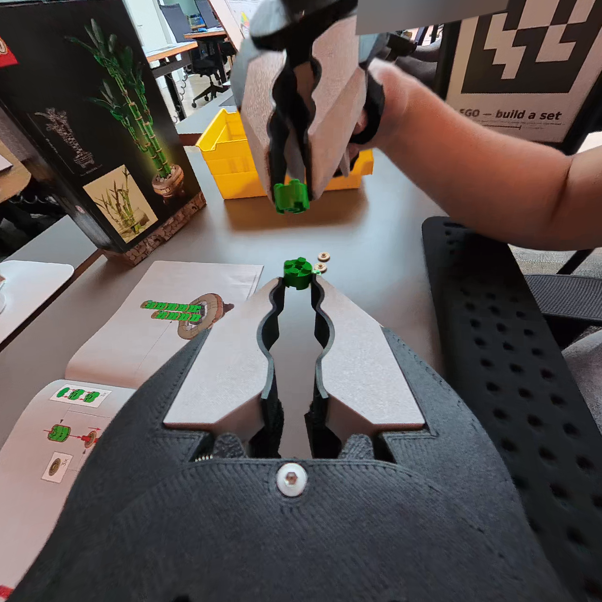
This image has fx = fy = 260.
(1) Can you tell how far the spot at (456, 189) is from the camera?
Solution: The camera is separated from the spot at (456, 189) by 271 mm.
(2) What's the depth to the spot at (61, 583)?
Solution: The camera depth at the spot at (61, 583) is 38 mm.
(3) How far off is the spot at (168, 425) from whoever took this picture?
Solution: The z-distance from the camera to the spot at (168, 425) is 64 mm.
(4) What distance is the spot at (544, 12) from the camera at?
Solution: The spot at (544, 12) appears at a camera distance of 353 mm.
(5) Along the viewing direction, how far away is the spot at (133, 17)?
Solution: As far as I can tell, the spot at (133, 17) is 4081 mm from the camera.
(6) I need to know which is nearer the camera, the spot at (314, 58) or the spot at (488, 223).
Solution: Looking at the spot at (314, 58) and the spot at (488, 223), what sits nearer the lens is the spot at (314, 58).
